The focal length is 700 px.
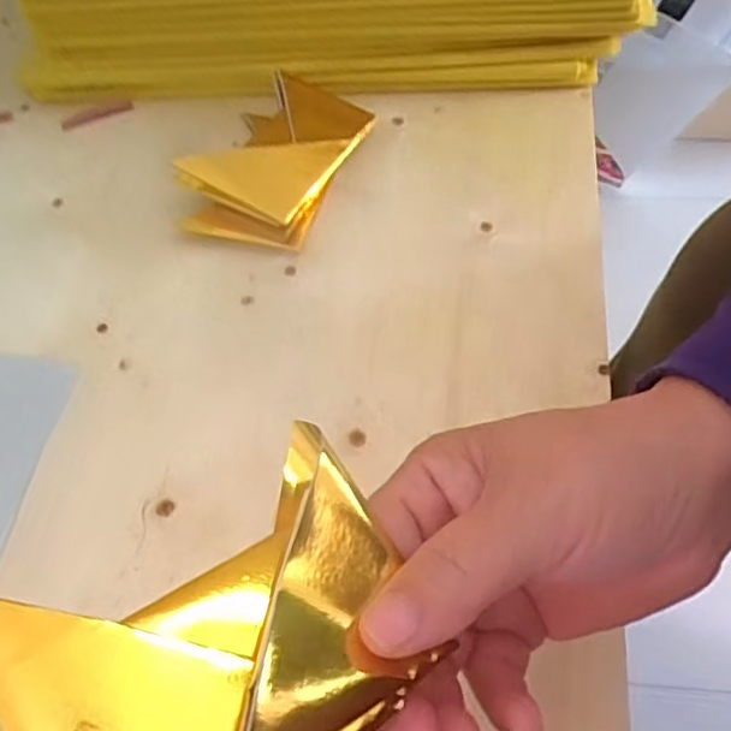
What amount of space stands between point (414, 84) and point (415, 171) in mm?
73

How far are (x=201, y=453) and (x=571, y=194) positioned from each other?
251mm

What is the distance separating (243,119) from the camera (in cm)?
44.1

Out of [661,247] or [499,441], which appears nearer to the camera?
[499,441]

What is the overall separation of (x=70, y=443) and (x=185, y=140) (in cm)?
20.8

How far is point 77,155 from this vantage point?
1.440 feet

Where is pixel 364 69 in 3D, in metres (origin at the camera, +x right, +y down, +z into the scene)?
(0.000, -0.184, 0.433)

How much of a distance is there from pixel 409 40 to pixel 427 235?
0.439ft

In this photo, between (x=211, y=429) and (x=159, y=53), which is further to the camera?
(x=159, y=53)

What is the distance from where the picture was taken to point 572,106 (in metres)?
0.44

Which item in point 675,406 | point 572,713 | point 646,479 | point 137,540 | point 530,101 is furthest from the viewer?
point 530,101

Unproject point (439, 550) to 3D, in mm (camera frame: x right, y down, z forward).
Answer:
(18, 45, 170)

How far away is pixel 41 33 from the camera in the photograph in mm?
439

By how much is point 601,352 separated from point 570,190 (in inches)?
4.50

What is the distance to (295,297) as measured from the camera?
0.37 metres

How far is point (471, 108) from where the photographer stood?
433mm

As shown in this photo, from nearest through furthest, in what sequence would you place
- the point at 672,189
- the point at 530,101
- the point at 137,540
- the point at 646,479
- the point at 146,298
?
the point at 646,479 < the point at 137,540 < the point at 146,298 < the point at 530,101 < the point at 672,189

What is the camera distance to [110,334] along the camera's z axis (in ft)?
1.21

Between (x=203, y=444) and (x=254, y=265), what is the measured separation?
4.18 inches

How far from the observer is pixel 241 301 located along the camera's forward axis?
37.1cm

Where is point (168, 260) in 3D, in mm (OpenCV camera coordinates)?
(-109, -59, 389)

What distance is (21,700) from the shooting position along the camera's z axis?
5.33 inches
